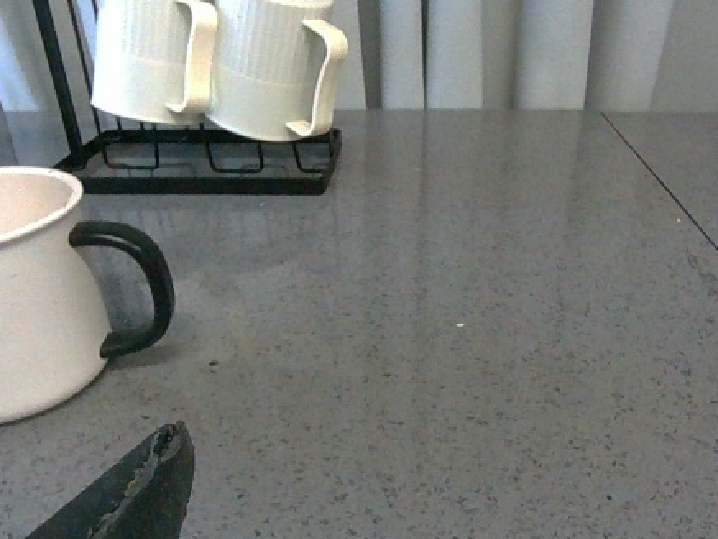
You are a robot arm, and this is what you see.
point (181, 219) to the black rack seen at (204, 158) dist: 12cm
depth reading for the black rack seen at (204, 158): 59cm
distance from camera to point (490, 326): 35cm
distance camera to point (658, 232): 44cm
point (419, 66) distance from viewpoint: 72cm
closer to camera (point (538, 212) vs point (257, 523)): Point (257, 523)
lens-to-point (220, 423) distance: 28cm
